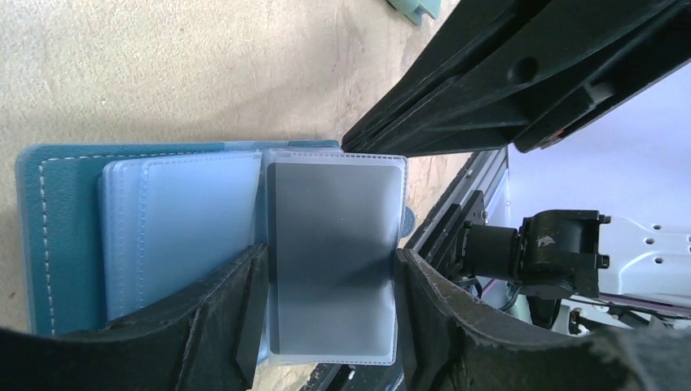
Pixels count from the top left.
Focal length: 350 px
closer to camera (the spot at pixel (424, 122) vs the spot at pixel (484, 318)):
spot at pixel (484, 318)
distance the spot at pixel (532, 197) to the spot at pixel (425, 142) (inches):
23.6
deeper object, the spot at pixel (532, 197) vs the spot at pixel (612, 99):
spot at pixel (532, 197)
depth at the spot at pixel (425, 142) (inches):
6.3
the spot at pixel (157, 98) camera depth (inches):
5.3
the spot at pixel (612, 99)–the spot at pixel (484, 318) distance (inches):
4.3
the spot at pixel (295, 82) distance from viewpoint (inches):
7.7
